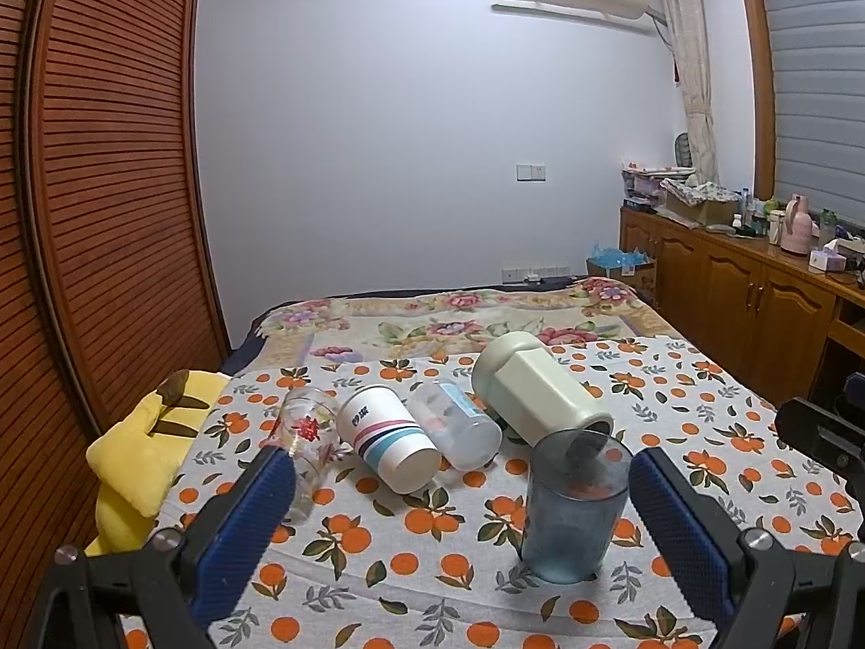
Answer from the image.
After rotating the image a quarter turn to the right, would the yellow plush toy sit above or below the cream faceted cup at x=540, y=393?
above
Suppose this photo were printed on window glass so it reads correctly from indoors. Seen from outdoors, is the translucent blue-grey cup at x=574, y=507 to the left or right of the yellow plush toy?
left
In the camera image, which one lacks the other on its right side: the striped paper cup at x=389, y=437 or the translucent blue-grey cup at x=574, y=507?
the translucent blue-grey cup
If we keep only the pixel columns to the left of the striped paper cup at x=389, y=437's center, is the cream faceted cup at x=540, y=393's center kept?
no
